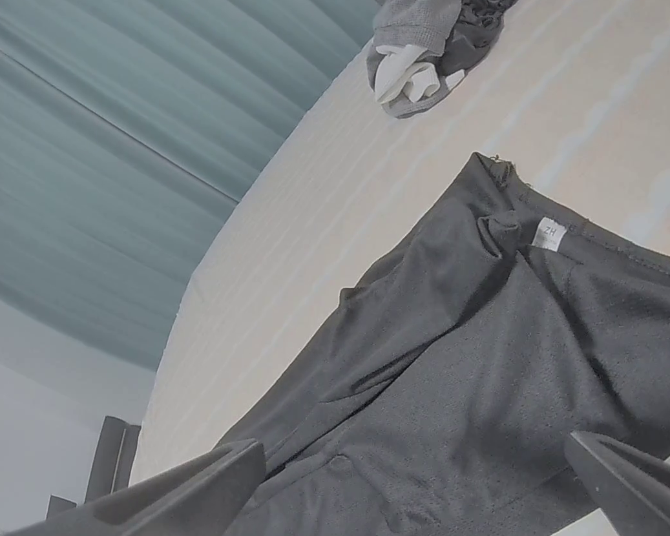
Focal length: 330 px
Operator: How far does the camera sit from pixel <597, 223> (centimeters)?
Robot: Its depth is about 13.8 cm.
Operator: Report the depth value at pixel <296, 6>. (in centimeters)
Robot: The camera is 126.8 cm from pixel <296, 6>.
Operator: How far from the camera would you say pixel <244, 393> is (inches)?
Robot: Close to 16.1 in.
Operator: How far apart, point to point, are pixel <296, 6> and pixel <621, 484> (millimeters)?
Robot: The distance is about 1718 mm.
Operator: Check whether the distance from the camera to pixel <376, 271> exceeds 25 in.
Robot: No
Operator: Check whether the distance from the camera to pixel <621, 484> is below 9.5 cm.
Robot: Yes
